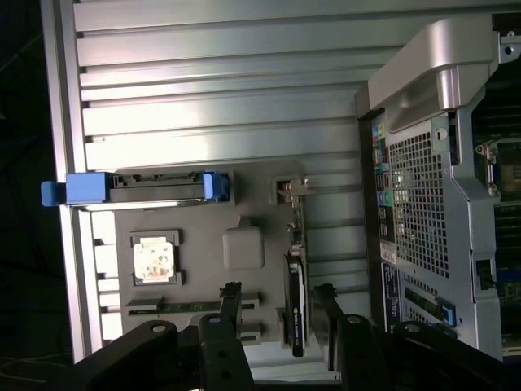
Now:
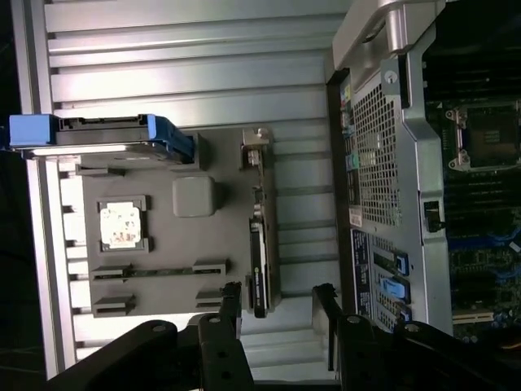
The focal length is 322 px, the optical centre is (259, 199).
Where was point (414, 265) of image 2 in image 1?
[463, 319]
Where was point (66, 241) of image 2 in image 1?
[97, 274]
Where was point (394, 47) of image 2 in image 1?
[445, 106]
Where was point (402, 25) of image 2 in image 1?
[455, 86]
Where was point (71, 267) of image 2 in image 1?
[102, 299]
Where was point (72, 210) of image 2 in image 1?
[102, 243]
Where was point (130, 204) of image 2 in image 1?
[163, 238]
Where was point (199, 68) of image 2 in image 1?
[230, 102]
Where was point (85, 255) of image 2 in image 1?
[116, 288]
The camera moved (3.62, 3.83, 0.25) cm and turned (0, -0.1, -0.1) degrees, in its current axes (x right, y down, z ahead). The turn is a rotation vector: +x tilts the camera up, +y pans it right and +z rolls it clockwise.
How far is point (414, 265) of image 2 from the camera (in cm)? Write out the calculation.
Same point in image 1: (463, 319)
Lens distortion: small
Corrected for the turn = (463, 319) rotated by (0, 0.1, 0.1) degrees = (464, 319)
Disparity in y = 319 - 265 = 54 px
Pixels from centre = 319 - 199 = 120 px
Depth = (focal length * move down - pixels from centre * move ahead) / disparity = (322 * 3.83 - 120 * 0.25) / 54 = (1233.26 - 30) / 54 = 1203.26 / 54 = 22.3 cm
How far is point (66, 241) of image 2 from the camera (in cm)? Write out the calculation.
Same point in image 1: (97, 274)
Lens distortion: small
Corrected for the turn = (97, 274) rotated by (0, 0.1, 0.1) degrees = (98, 274)
Disparity in y = 274 - 241 = 33 px
Pixels from centre = 274 - 199 = 75 px
Depth = (focal length * move down - pixels from centre * move ahead) / disparity = (322 * 3.83 - 75 * 0.25) / 33 = (1233.26 - 18.75) / 33 = 1214.51 / 33 = 36.8 cm
